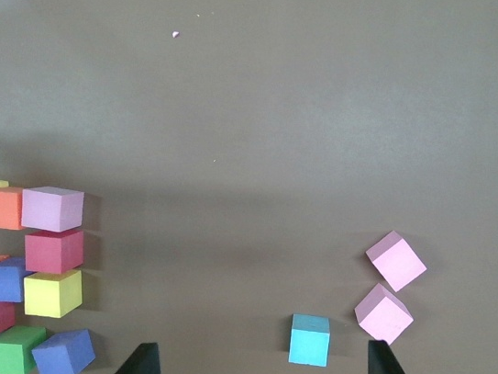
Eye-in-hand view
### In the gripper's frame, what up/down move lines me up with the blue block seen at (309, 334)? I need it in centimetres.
down 17.2 cm

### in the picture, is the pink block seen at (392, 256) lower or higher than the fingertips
higher

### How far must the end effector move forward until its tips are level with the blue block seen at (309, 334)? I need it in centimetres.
38.2 cm

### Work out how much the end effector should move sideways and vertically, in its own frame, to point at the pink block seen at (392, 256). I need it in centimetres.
right 17.2 cm, down 4.3 cm

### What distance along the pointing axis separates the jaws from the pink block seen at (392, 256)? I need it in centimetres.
36.5 cm

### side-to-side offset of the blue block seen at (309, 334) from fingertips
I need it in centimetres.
right 4.8 cm

